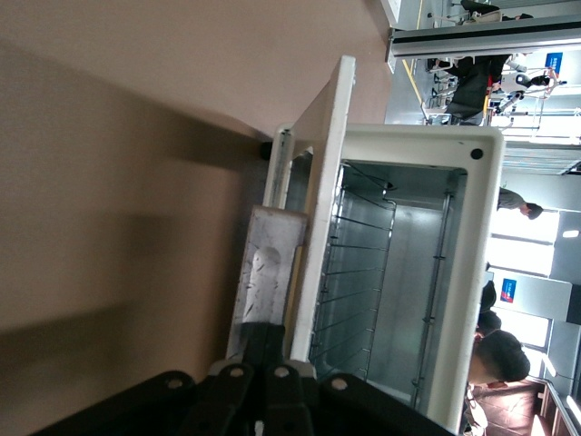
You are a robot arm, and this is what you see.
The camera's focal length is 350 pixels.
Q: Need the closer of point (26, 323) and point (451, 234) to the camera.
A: Point (26, 323) is closest.
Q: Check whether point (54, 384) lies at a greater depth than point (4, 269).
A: yes
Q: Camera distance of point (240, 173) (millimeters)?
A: 320 millimeters or so.
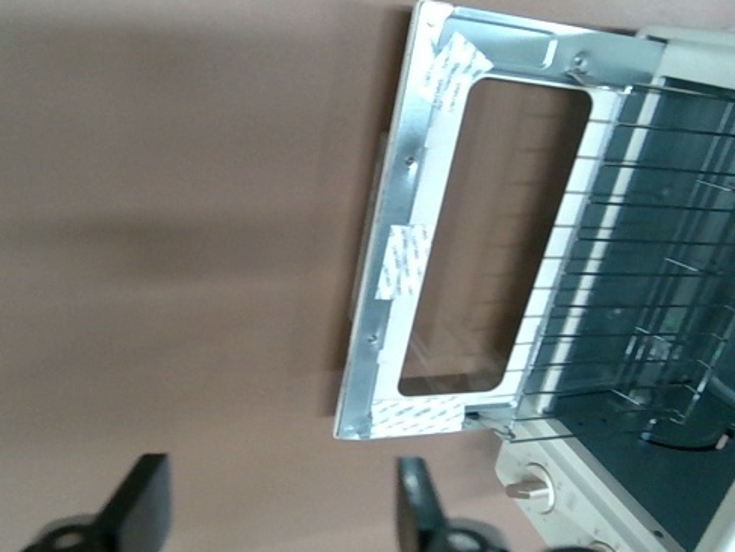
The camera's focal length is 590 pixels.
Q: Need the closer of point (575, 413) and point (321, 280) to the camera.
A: Point (321, 280) is closest.
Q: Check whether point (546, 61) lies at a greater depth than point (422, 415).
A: no
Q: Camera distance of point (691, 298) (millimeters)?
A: 476 millimeters or so.
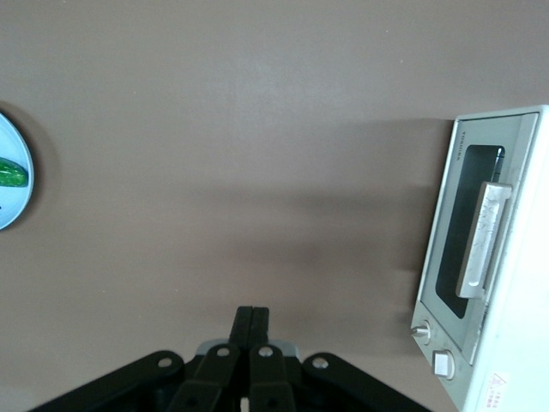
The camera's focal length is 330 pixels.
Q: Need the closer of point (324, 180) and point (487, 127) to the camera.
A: Point (487, 127) is closest.
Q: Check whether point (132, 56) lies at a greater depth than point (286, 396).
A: yes
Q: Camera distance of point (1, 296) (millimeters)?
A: 600 millimeters or so.
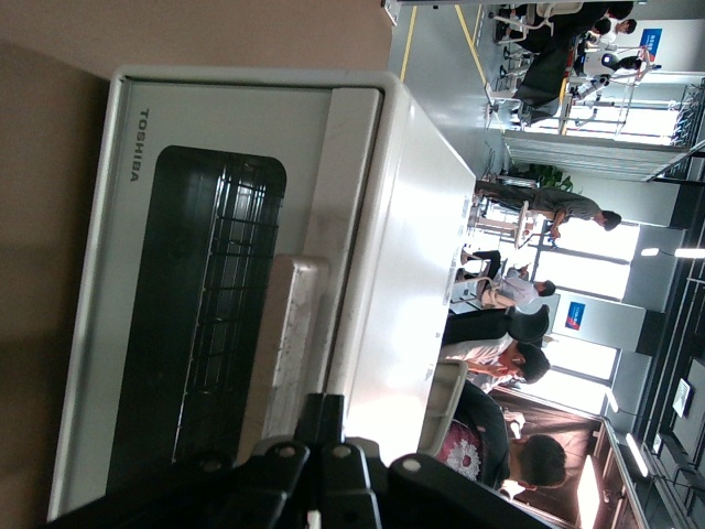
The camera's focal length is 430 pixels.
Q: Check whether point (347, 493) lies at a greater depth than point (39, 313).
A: no
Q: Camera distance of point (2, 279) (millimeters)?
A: 239 millimeters or so.
